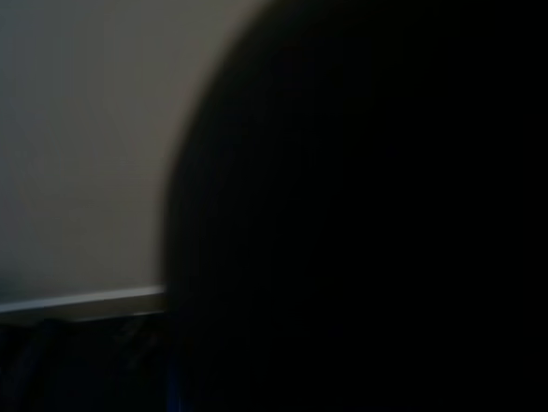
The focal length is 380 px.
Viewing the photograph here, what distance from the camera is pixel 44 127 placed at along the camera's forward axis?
0.397 meters

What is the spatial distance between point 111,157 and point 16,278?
1.267 feet

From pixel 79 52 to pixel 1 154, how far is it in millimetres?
182

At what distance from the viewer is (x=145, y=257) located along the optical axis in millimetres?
634

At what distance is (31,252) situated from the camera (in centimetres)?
59.6

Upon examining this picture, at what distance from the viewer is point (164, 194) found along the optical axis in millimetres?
500

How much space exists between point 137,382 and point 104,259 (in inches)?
9.98

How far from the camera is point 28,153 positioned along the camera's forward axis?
42.4 cm

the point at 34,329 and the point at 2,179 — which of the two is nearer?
the point at 2,179

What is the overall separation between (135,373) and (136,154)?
0.484 metres

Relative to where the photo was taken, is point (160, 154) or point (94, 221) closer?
point (160, 154)

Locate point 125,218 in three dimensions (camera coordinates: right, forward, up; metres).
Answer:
(-0.209, 0.538, -0.018)

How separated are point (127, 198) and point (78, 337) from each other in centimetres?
44.2

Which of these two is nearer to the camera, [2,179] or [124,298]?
[2,179]

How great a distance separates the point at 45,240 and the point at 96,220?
0.333 feet

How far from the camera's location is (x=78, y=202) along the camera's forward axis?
1.648 feet

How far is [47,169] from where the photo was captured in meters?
0.446

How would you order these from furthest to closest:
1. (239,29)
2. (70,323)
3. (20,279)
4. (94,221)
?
(70,323) → (20,279) → (94,221) → (239,29)

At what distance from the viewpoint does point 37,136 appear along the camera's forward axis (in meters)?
0.405

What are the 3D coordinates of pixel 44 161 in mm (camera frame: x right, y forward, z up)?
(-262, 436, 51)

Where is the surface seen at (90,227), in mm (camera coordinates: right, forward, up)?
(-264, 549, -30)

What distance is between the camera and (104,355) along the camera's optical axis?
0.752 metres

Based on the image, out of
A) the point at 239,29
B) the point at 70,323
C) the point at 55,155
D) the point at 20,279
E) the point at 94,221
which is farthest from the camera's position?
the point at 70,323
